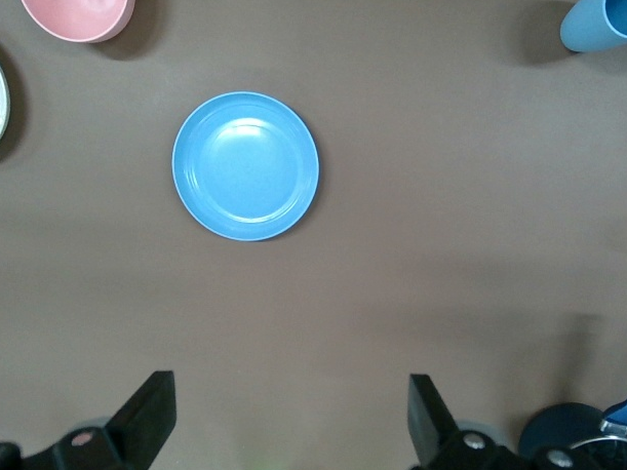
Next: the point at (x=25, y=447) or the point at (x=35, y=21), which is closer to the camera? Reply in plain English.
The point at (x=35, y=21) is closest.

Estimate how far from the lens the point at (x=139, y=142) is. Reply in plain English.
It's 559 mm away.

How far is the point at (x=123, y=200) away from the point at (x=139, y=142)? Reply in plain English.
I'd say 87 mm.

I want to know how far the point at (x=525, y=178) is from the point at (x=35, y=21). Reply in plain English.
657 mm

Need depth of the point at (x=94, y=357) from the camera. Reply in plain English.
629 mm from the camera.

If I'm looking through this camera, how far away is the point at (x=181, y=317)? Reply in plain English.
Approximately 607 mm.

